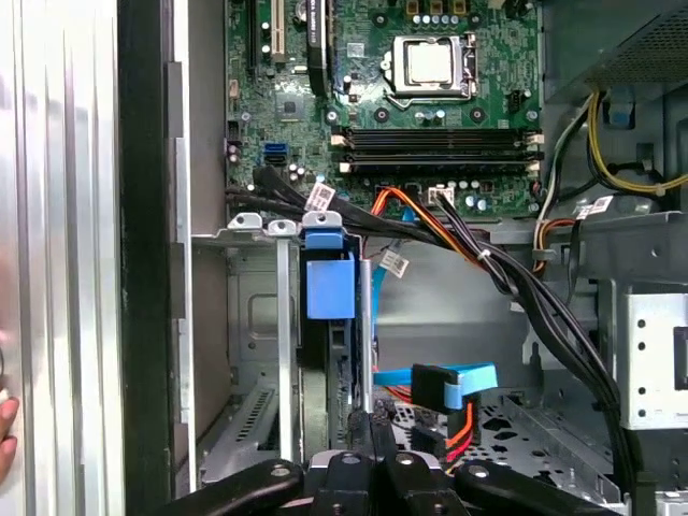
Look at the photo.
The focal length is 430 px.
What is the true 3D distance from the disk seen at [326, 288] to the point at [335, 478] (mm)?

~98 mm

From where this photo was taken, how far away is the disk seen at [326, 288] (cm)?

19.0 cm from the camera.

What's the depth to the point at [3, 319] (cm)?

About 34.5 cm.

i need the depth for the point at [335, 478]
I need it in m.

Roughly 0.101 m from the viewpoint.

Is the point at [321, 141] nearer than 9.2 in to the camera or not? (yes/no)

No.

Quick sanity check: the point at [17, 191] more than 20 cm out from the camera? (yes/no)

Yes.

